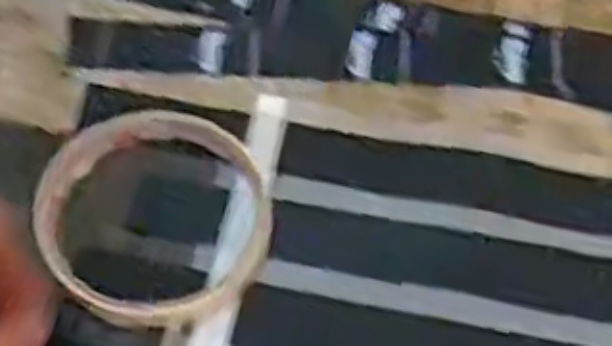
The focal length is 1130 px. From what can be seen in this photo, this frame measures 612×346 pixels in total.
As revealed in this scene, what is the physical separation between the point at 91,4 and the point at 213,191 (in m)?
0.11

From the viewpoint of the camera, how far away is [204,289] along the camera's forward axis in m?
0.41

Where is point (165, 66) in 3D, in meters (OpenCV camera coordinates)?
(-0.058, -0.044, 0.467)

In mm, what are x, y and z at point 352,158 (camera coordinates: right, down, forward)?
(18, -6, 442)

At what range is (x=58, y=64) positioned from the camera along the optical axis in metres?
0.47

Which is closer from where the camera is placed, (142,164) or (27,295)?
(27,295)

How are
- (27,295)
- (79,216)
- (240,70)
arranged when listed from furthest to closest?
(240,70), (79,216), (27,295)

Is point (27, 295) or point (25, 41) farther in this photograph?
point (25, 41)

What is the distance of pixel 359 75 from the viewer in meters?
0.47

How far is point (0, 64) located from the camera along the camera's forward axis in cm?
46.4

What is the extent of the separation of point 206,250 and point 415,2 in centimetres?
14.6

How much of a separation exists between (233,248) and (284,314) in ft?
0.10

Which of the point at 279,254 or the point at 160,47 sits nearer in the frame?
the point at 279,254

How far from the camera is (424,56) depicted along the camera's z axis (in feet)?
1.54

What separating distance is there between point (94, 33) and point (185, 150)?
0.07 m

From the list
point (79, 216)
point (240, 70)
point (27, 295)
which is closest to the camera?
point (27, 295)

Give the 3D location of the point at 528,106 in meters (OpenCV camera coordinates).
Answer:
(0.089, -0.026, 0.451)

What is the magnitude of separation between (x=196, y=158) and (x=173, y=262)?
45 mm

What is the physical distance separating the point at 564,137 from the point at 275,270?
0.413 feet

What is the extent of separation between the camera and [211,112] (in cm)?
45.0

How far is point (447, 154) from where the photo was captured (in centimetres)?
44.2

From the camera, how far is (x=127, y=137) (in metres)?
0.44

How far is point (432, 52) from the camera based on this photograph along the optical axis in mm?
469
